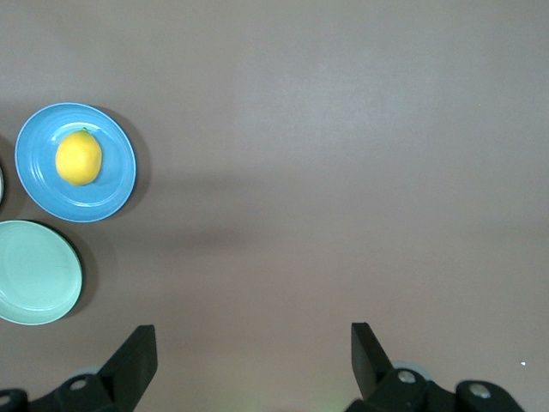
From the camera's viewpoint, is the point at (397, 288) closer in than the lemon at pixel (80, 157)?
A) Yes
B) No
B) No
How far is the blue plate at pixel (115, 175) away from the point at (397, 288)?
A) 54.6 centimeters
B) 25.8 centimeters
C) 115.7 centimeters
A) 54.6 centimeters
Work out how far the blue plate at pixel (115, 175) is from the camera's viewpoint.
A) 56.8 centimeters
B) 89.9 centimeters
A) 56.8 centimeters
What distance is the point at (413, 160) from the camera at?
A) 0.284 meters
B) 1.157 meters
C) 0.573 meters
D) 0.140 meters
C) 0.573 meters
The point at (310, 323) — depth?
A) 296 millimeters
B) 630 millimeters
B) 630 millimeters
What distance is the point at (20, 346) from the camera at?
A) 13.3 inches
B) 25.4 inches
B) 25.4 inches
